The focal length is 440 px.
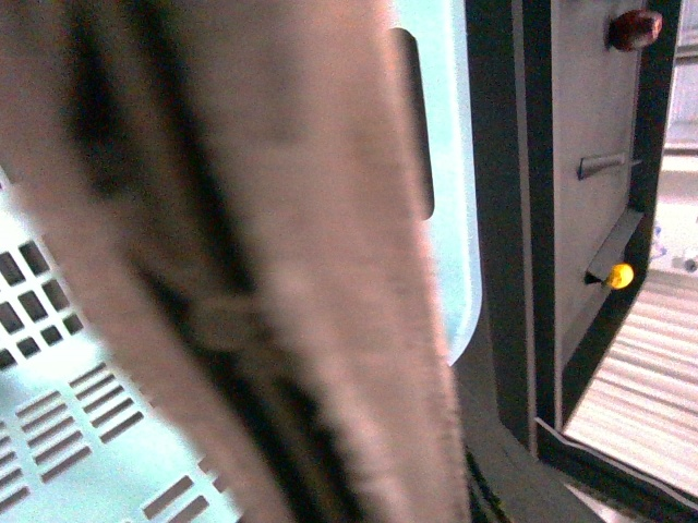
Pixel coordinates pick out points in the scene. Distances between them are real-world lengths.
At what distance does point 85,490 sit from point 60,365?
9.8 centimetres

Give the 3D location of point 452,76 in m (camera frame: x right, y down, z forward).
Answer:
(0.055, -0.101, 0.230)

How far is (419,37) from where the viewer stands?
0.22 metres

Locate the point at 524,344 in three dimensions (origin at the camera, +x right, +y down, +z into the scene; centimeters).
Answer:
(29.7, 13.3, 73.4)

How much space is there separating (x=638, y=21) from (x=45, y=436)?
1.22 metres

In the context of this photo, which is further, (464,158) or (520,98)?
(520,98)

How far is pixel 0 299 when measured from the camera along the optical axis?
0.26 metres

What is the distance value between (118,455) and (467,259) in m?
0.25

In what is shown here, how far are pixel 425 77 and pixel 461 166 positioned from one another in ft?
0.20

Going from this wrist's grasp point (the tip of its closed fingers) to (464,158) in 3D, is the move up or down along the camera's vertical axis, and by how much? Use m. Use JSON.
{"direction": "up", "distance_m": 0.088}

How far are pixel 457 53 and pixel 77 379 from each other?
0.31 m

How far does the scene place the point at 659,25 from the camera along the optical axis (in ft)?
3.02

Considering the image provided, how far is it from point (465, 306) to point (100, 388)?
0.26 meters

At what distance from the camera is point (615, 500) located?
61 millimetres

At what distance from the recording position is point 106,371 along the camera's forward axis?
29.5cm

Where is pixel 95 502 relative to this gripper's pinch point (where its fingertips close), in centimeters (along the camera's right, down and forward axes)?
(-13.8, 9.9, 11.8)

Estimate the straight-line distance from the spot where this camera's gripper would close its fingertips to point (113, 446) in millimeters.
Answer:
219

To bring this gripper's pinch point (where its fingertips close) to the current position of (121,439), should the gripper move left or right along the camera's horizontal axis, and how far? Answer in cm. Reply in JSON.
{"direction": "left", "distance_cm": 14.0}

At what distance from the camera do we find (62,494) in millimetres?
224

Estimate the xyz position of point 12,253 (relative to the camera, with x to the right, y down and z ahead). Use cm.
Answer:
(-20.5, -0.8, 26.2)

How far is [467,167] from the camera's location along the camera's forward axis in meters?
0.28

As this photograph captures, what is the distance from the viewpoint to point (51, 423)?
10.17 inches

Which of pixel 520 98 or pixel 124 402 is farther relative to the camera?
pixel 520 98

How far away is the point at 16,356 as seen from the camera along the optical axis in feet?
0.89
